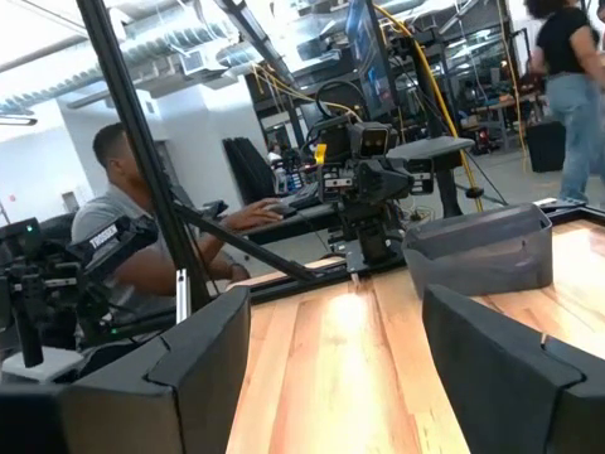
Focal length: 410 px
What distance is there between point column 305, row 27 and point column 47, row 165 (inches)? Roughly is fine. 133 inches
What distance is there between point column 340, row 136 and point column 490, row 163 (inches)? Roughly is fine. 208 inches
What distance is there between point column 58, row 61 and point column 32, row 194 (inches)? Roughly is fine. 57 inches
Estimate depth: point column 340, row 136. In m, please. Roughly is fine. 0.64 metres
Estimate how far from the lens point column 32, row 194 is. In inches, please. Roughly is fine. 176 inches
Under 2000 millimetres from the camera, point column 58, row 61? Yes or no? no
